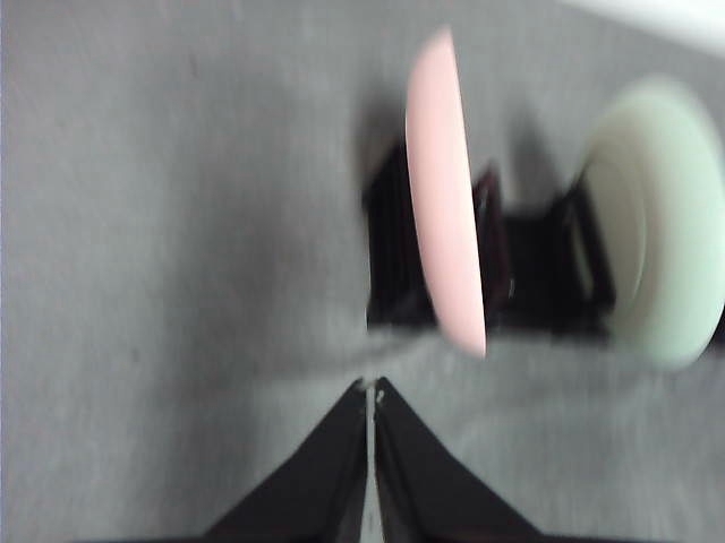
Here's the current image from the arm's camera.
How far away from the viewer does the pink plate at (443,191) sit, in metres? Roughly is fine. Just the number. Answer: 0.25
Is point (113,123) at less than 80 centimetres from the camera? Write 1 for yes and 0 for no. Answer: 1
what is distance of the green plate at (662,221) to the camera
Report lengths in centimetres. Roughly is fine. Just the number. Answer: 29
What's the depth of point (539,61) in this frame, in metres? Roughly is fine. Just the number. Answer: 0.58
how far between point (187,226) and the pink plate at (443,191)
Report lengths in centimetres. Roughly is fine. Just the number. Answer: 20
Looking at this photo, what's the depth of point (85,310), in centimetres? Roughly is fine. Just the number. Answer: 32
